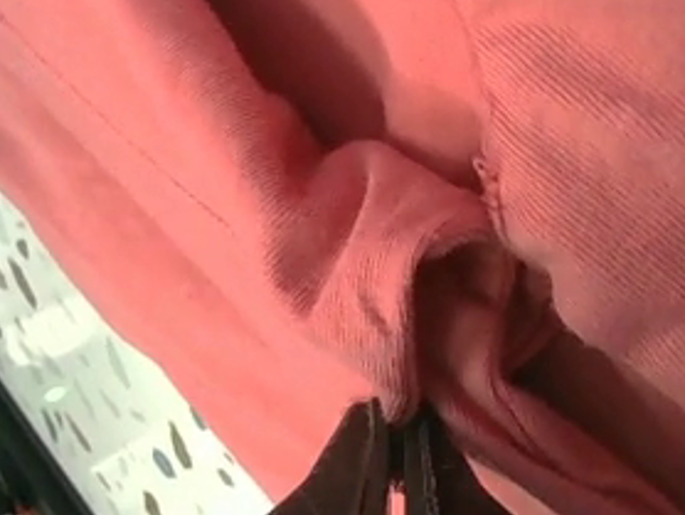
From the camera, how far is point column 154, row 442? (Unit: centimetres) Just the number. 32.8
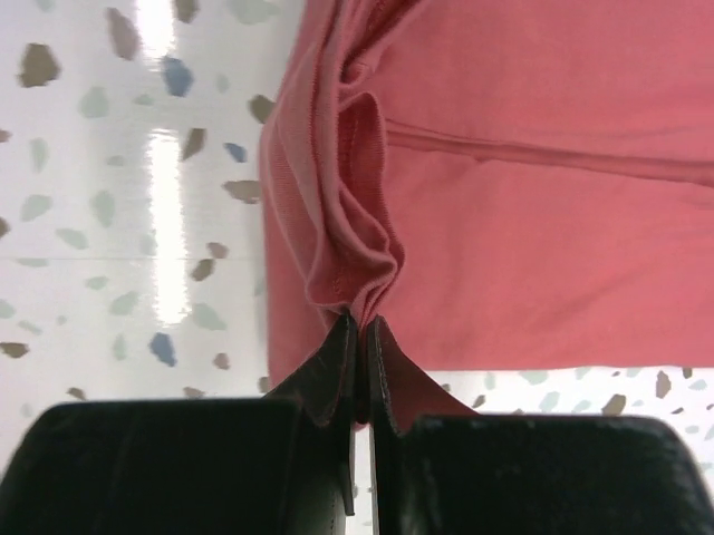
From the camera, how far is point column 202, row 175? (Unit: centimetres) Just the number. 21.2
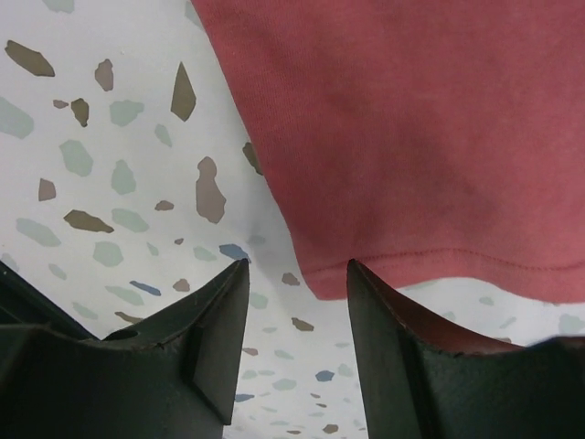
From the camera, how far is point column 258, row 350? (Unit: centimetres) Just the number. 21.9
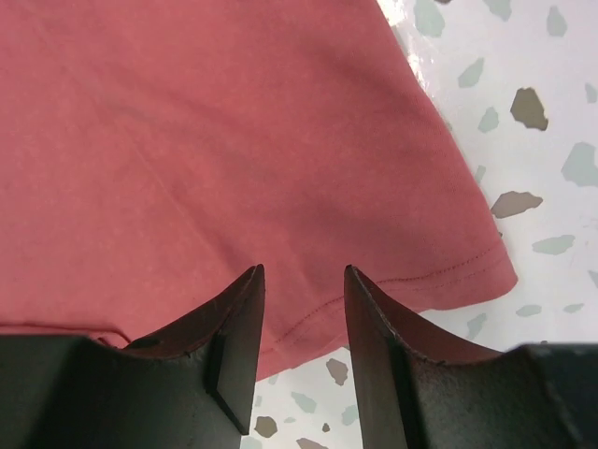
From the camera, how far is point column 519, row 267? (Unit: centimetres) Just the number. 17.5
